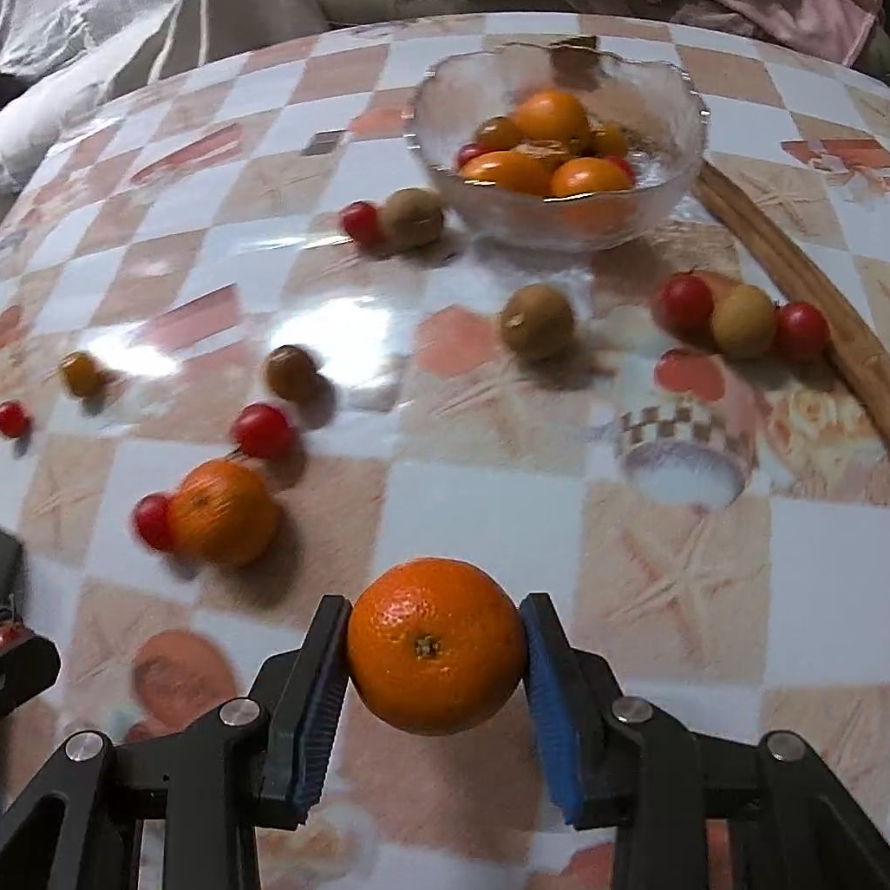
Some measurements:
Prompt: Name the smaller of the two real objects: the orange at pixel column 434, row 645 or the brown fruit at pixel column 534, row 321.
Response: the brown fruit

Prompt: Which direction on screen, down or up, brings the orange at pixel column 434, row 645 to the brown fruit at pixel column 534, row 321?
Response: up

Prompt: Which way, closer to the camera or farther from it, must the orange at pixel column 434, row 645 be carried to arrive at the brown fruit at pixel column 534, row 321?
Response: farther

